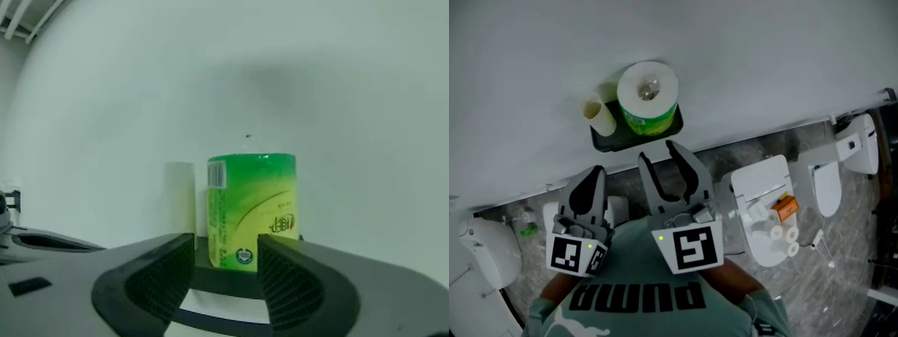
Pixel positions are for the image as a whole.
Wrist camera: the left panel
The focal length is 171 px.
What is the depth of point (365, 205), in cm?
16.4
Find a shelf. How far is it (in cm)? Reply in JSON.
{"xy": [225, 279], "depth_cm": 11.8}
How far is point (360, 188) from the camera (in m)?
0.170
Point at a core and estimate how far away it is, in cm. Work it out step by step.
Location: (177, 197)
Edges: (165, 198), (194, 197)
Span in the image = sqrt((194 - 165)^2 + (198 - 197)^2) = 29 px
True span ≈ 3.1 cm
Depth = focal length * true span / span in the image = 171 * 3.1 / 29 = 18.3 cm
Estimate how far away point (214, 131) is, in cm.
24.2
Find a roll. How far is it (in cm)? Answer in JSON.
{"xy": [250, 209], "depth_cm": 12.3}
